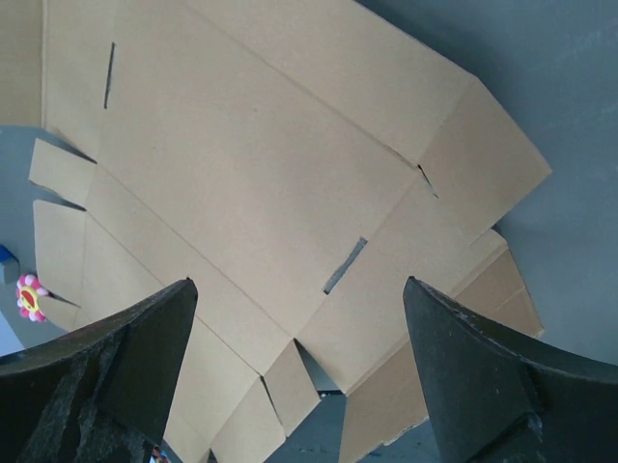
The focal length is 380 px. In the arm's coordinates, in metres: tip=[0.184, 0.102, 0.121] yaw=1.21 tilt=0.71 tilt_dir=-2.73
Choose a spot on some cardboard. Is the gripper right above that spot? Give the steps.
Cardboard: at (59, 171)
Going straight down, the gripper lands at: (392, 210)
Offset right in the image ≈ -0.340 m
Offset up in the image ≈ -0.011 m (measured in the arm's xy plane; from this camera angle, the point appears above the landing spot)
Image right, in the arm's axes = (cos(yaw), sin(yaw)) = (cos(1.21), sin(1.21)) = (0.353, 0.936)
Image up, in the arm's axes = (-sin(yaw), cos(yaw)) = (-0.936, 0.353)
Move = offset right · image right + offset up · image up = -0.340 · (0.353, 0.936) + (-0.011) · (-0.936, 0.353) = (-0.110, -0.322) m
Goal = tip + move = (0.184, 0.102) + (-0.110, -0.322) = (0.074, -0.220) m
Length of the move = √((-0.110)² + (-0.322)²) = 0.340 m
Lined up (within 0.02 m)? 0.340 ≥ 0.02, so no
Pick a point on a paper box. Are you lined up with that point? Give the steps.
Paper box: at (265, 137)
Going straight down, the gripper lands at: (392, 210)
Offset right in the image ≈ -0.095 m
Offset up in the image ≈ 0.039 m
Image right, in the arm's axes = (cos(yaw), sin(yaw)) = (cos(1.21), sin(1.21)) = (0.353, 0.936)
Image up, in the arm's axes = (-sin(yaw), cos(yaw)) = (-0.936, 0.353)
Move = offset right · image right + offset up · image up = -0.095 · (0.353, 0.936) + 0.039 · (-0.936, 0.353) = (-0.070, -0.075) m
Goal = tip + move = (0.184, 0.102) + (-0.070, -0.075) = (0.114, 0.027) m
Length of the move = √((-0.070)² + (-0.075)²) = 0.103 m
Lined up (within 0.02 m)? 0.103 ≥ 0.02, so no
